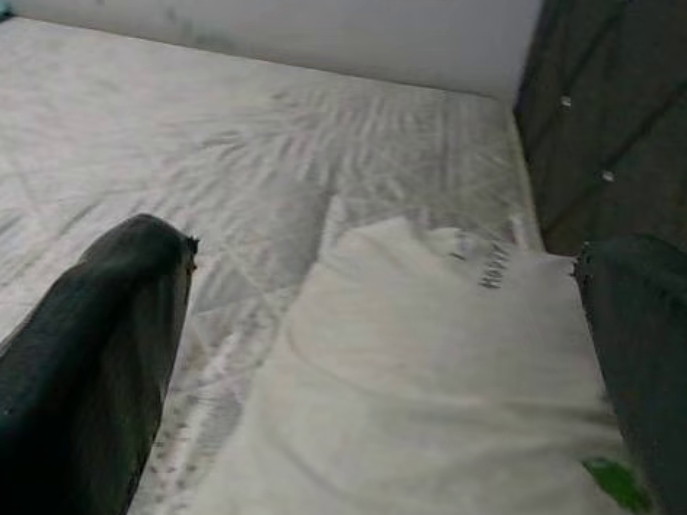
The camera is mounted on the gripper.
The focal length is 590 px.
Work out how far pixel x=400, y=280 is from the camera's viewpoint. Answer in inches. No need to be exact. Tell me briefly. Pixel x=400, y=280 has a depth from the camera of 21 inches.
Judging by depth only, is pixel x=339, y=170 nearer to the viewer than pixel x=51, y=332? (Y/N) N.
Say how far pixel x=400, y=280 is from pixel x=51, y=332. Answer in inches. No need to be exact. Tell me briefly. The actual distance between pixel x=400, y=280 and pixel x=51, y=332 is close to 19 inches.
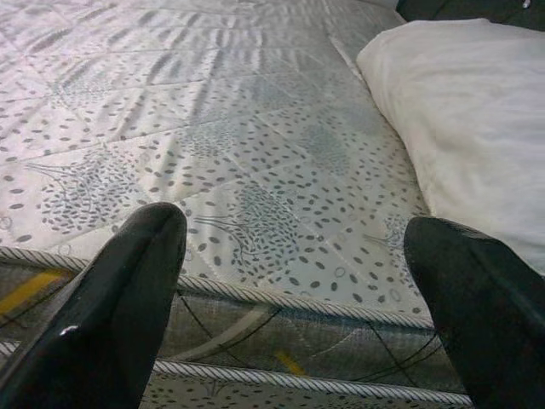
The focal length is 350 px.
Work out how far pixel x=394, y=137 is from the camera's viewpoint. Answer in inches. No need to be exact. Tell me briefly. Pixel x=394, y=137 has a depth from the camera of 20 inches.
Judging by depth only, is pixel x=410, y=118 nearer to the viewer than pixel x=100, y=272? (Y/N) N.
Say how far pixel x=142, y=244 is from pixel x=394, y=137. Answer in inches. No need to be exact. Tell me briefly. The actual distance between pixel x=142, y=244 and pixel x=394, y=137 is close to 20 inches.
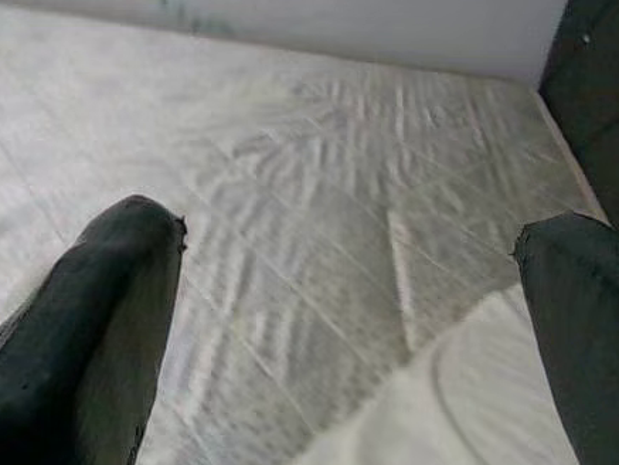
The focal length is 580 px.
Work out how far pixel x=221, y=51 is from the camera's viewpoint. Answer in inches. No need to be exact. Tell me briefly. Pixel x=221, y=51 has a depth from the camera of 46 inches.
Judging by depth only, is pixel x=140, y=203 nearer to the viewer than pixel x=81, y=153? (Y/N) Y.
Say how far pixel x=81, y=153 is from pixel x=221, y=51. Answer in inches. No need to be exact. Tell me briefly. The actual distance between pixel x=81, y=153 and pixel x=221, y=51 is close to 18 inches.
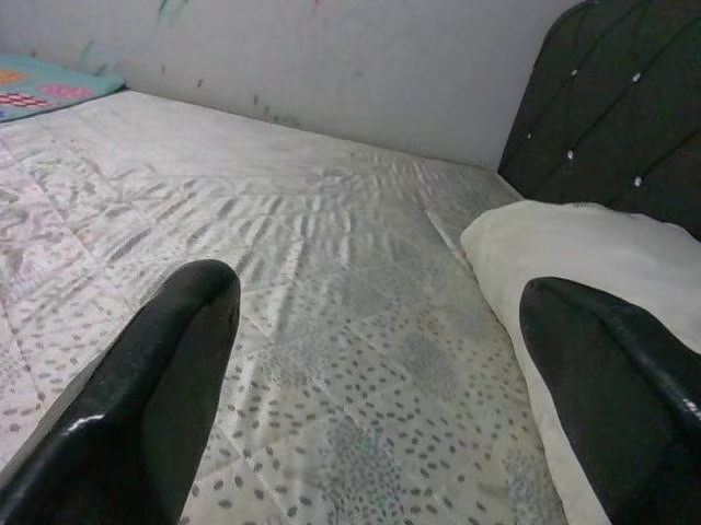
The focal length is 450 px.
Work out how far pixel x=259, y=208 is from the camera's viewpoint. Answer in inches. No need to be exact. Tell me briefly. Pixel x=259, y=208 has a depth from the camera of 30 inches.
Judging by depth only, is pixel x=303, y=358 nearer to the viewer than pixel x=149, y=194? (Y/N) Y.
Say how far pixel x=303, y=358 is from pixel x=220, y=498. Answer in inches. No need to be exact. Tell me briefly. The actual distance between pixel x=303, y=358 and pixel x=220, y=498 is close to 6 inches.
